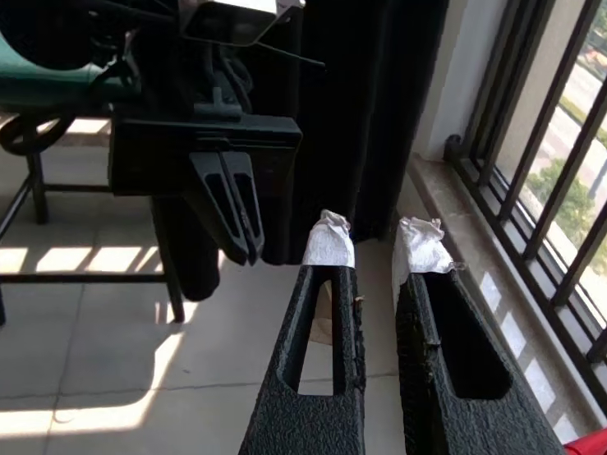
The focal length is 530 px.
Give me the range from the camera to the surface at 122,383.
1.127 meters

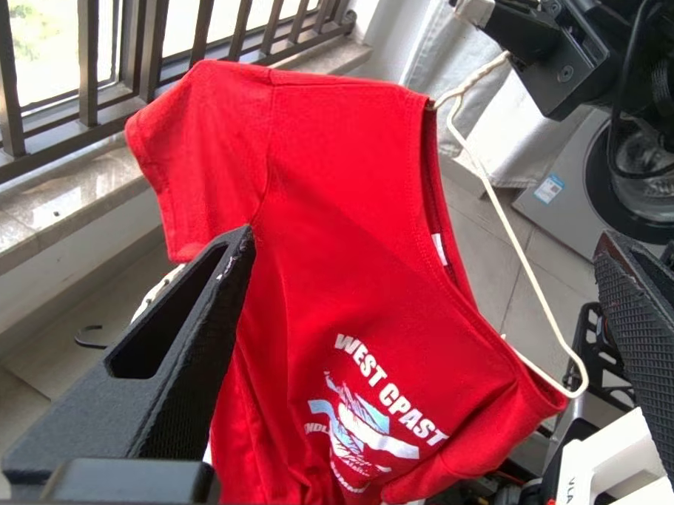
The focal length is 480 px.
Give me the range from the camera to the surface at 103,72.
0.928 meters

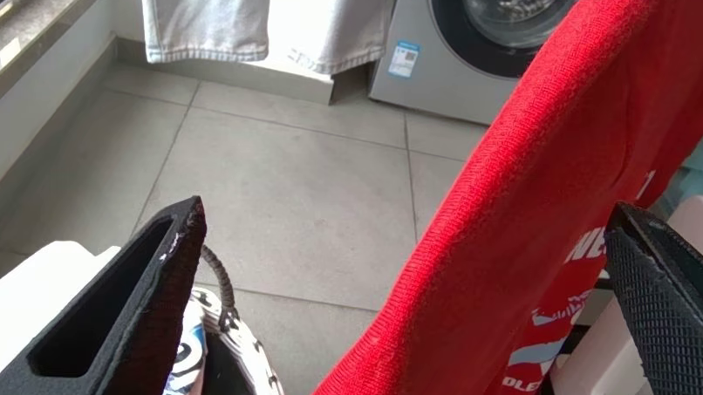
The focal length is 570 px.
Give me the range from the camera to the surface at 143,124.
1.383 meters

